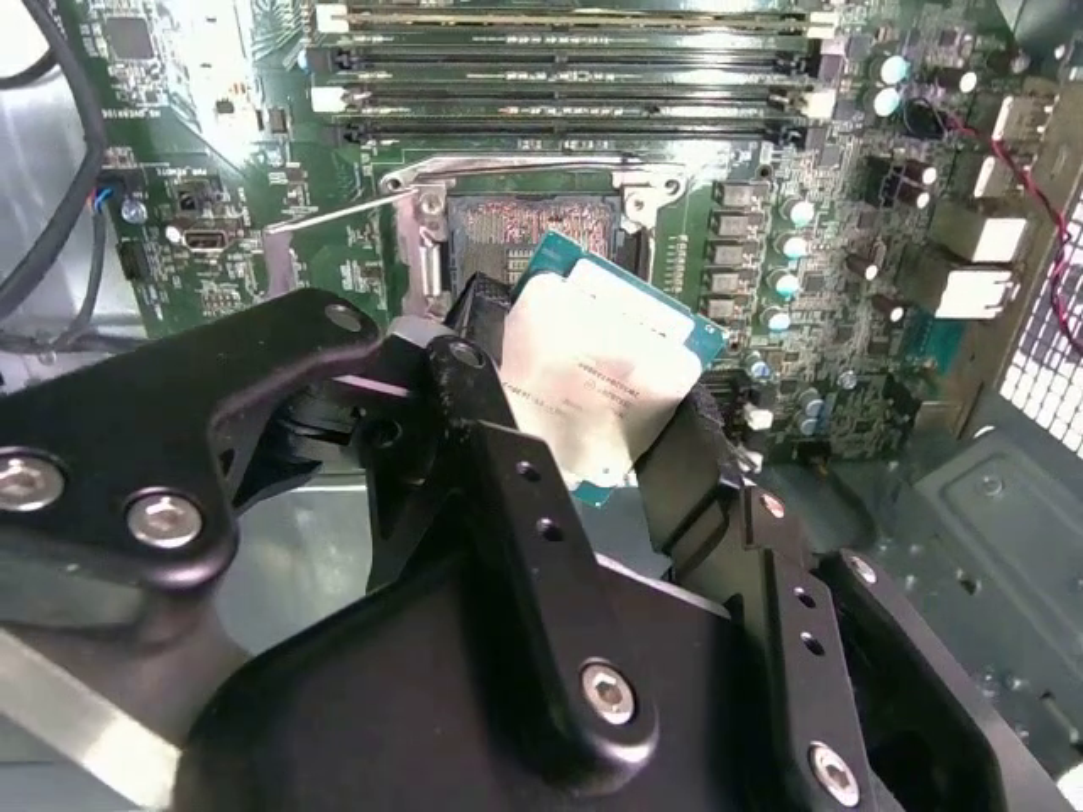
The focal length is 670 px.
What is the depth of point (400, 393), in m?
0.107
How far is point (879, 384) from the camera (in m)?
0.278
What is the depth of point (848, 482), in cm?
28.3
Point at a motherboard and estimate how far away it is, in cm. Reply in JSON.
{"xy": [753, 153], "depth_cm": 22.6}
